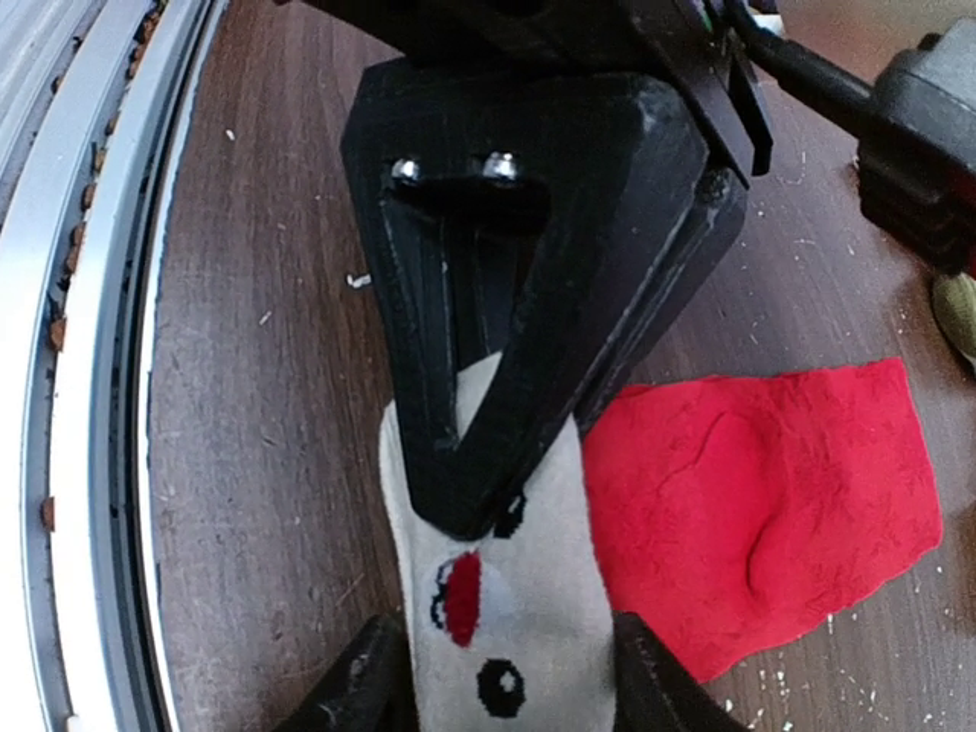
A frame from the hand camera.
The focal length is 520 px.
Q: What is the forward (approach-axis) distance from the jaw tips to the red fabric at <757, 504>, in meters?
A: ~0.035 meters.
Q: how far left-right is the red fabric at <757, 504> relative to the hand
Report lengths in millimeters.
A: Right by 68 millimeters.
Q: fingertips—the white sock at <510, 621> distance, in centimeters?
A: ~1.9 centimeters.
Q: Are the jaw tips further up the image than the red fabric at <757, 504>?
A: No.
